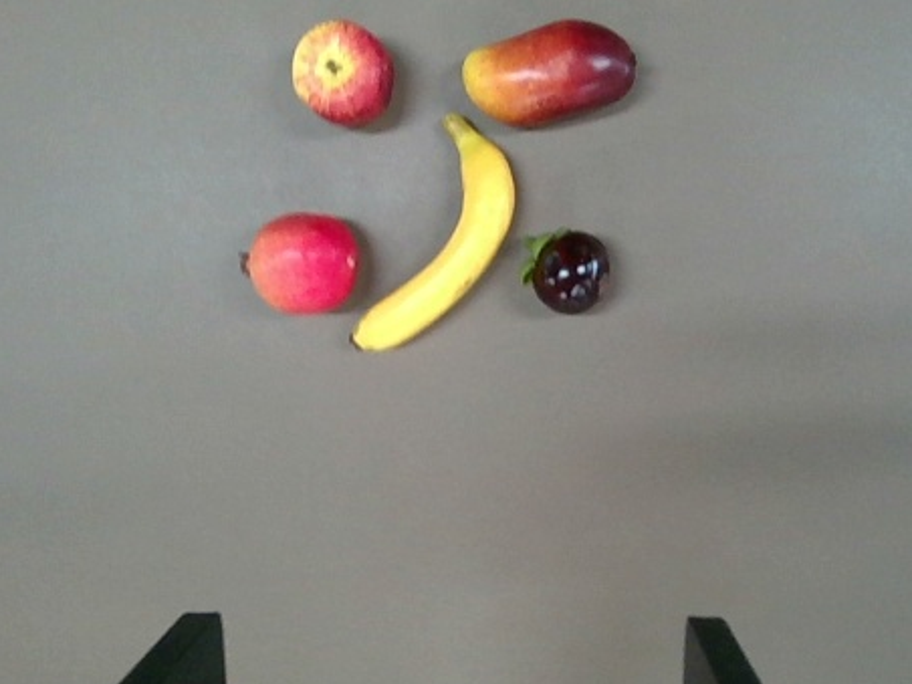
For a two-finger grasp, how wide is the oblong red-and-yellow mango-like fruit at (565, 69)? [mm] 64 mm.
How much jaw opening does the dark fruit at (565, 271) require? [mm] 63 mm.
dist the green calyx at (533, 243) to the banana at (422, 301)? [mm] 94 mm.
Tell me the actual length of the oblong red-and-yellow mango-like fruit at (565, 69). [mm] 117 mm.
